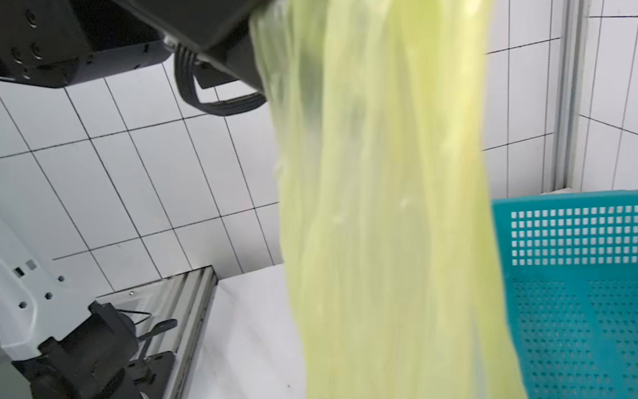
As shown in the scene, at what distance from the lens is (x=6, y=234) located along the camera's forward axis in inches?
14.57

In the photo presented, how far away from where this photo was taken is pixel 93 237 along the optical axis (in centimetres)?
70.2

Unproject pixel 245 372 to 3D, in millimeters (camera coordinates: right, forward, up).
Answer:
(-90, 499, -208)

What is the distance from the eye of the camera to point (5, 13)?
214mm

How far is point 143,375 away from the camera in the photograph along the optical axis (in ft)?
1.693

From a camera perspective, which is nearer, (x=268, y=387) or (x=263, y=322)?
(x=268, y=387)

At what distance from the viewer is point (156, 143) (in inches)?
25.46

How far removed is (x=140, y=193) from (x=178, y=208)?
5.9cm

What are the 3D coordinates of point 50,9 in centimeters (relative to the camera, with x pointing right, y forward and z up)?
(-12.0, 19.8, 8.1)

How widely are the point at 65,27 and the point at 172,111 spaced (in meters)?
0.447

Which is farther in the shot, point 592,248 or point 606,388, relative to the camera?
point 592,248

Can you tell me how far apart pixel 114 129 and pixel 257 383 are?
0.417 metres

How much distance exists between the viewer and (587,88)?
0.604 m

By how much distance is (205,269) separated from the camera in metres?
0.731

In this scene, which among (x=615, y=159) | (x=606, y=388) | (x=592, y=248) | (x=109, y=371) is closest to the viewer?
(x=606, y=388)

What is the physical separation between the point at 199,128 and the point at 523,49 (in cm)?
56.8

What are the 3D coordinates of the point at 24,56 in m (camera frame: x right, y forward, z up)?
(-0.143, 0.218, 0.066)

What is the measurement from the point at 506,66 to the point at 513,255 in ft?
1.089

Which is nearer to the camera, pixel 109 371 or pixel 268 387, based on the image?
pixel 109 371

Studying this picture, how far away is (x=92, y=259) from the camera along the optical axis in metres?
0.718

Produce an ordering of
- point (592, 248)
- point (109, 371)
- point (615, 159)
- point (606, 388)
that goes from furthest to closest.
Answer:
point (615, 159)
point (592, 248)
point (109, 371)
point (606, 388)

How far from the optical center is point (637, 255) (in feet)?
1.437

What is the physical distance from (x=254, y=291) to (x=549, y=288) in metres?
0.459
